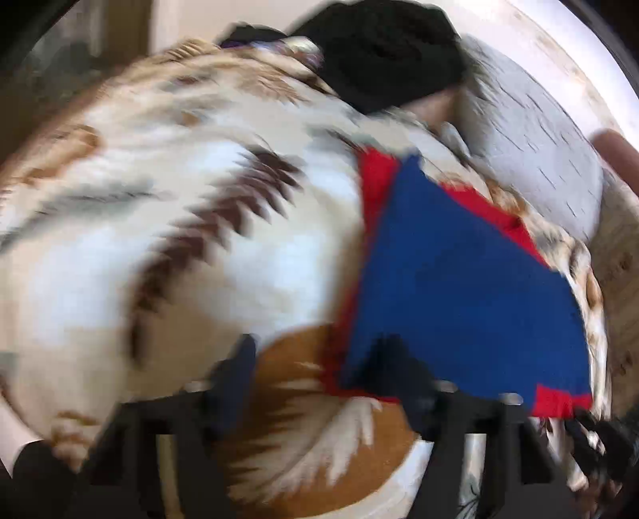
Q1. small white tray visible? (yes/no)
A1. no

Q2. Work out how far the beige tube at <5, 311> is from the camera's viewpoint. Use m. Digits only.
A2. not in the image

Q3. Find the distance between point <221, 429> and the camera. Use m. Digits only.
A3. 0.06

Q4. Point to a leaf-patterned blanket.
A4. <160, 248>

